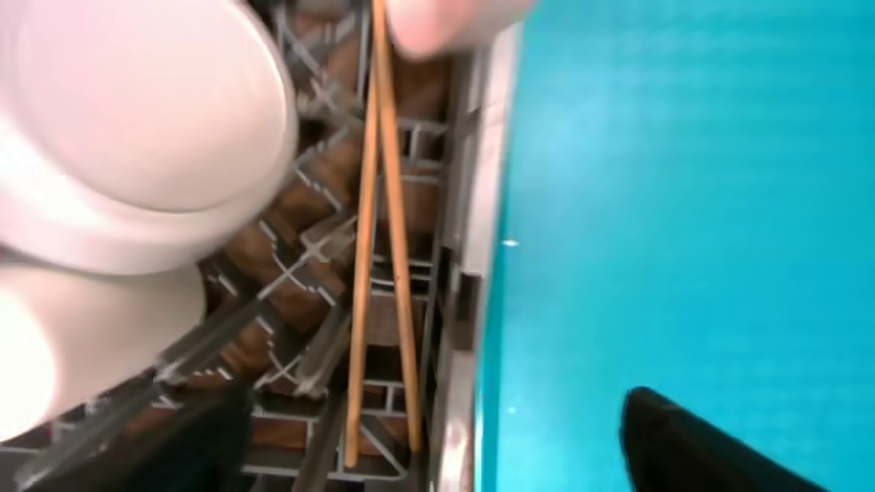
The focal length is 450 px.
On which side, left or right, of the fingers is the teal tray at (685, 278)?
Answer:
right
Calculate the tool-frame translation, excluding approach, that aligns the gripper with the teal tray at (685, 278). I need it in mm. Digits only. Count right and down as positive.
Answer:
[150, 63]
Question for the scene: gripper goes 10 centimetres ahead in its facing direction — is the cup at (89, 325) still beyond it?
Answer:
No
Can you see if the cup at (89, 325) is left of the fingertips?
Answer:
Yes
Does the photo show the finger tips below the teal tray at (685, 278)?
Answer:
Yes
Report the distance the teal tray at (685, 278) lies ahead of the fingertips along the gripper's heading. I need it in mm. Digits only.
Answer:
163
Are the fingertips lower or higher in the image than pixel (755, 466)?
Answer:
Higher
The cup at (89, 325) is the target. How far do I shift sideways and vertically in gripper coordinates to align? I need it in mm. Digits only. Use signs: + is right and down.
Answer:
[-125, 23]
